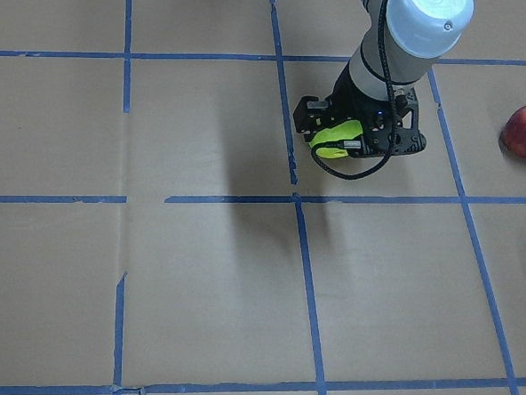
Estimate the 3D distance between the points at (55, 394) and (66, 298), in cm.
11.1
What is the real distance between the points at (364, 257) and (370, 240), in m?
0.024
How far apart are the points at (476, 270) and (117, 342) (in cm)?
48.4
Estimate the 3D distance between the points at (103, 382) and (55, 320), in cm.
9.5
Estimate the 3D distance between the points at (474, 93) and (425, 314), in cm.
36.3
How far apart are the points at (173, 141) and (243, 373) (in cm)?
32.4
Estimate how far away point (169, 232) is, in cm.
83.2
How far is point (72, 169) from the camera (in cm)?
87.0
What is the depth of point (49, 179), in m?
0.863
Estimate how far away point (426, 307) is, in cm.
79.8
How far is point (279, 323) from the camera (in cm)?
77.8
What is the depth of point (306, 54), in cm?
99.0
